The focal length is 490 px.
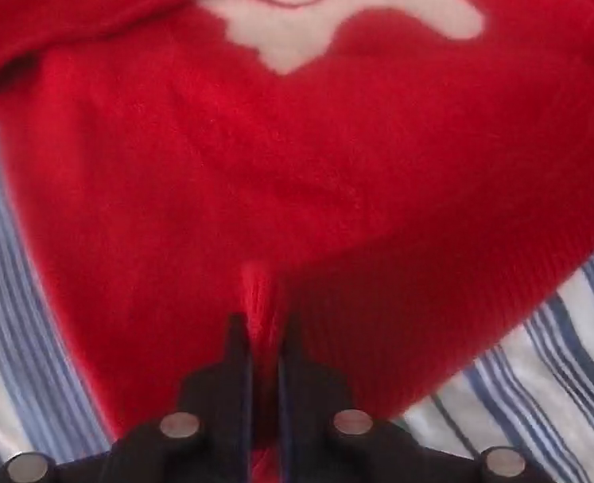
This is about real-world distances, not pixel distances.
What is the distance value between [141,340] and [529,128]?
16.3cm

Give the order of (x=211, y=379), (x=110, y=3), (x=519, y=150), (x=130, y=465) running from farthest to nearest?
(x=110, y=3) → (x=519, y=150) → (x=211, y=379) → (x=130, y=465)

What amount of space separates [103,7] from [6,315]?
145 mm

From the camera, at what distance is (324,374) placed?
0.095 m

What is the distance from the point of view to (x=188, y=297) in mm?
158

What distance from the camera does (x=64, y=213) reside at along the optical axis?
0.167 metres

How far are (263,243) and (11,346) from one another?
0.098m

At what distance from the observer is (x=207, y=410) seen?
0.279 ft

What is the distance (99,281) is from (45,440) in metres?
0.060

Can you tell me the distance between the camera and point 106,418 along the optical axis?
144mm

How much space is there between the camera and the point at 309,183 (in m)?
0.171

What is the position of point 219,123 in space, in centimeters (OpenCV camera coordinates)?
(-2.9, -4.4, 17.9)

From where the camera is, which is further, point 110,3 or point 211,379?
point 110,3

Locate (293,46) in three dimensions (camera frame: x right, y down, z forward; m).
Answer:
(-0.001, -0.080, 0.192)

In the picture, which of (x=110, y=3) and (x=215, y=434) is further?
(x=110, y=3)

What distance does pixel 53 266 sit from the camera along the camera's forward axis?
16.1 cm

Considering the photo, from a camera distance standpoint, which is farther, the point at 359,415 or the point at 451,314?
the point at 451,314

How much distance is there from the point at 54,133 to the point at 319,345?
13.4cm

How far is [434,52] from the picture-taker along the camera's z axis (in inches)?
7.48

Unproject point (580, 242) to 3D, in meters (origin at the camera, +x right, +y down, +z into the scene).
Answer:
(0.108, 0.002, 0.165)

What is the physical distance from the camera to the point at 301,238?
0.165 metres

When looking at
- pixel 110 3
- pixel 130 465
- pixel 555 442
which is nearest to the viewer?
pixel 130 465

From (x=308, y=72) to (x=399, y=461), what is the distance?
15.5 centimetres
